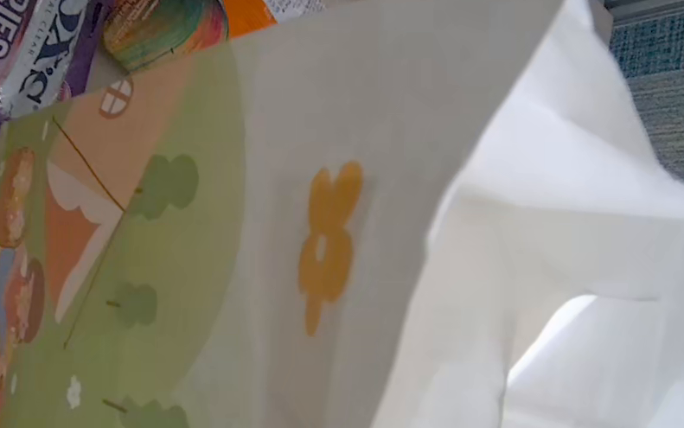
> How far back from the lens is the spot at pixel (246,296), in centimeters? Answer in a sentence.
Measured from the camera, the spot at pixel (246,296) is 10.6 cm away.
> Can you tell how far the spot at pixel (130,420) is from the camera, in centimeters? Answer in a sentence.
The distance between the lens and the spot at pixel (130,420) is 12.6 cm.
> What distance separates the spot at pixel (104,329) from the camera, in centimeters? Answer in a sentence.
From where the picture was taken, the spot at pixel (104,329) is about 14.3 cm away.
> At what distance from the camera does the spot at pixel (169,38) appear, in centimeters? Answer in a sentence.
The camera sees the spot at pixel (169,38) at a depth of 32.5 cm.
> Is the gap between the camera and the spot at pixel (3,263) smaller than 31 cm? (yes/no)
yes
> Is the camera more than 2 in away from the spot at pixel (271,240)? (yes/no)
yes
